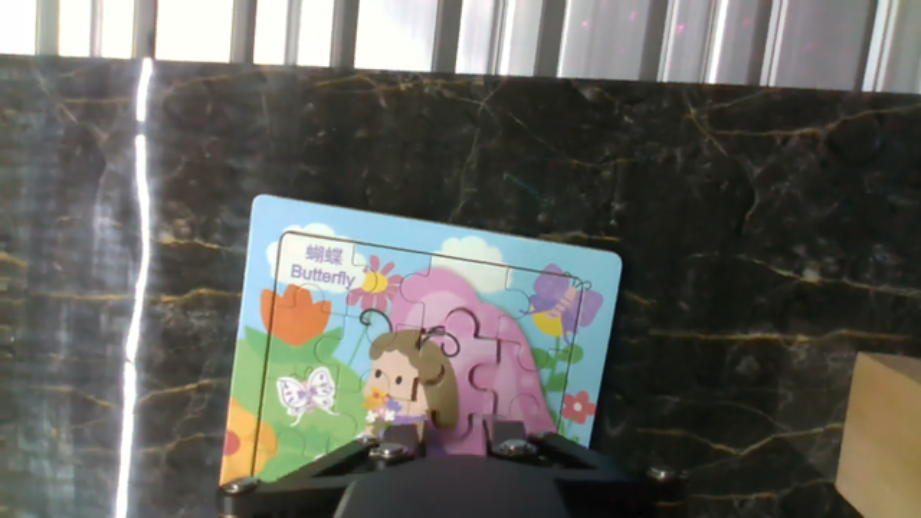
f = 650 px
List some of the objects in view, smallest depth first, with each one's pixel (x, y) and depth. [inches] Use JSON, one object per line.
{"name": "brown cardboard box", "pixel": [879, 462], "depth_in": 9.3}
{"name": "butterfly jigsaw puzzle", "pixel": [353, 324], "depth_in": 10.3}

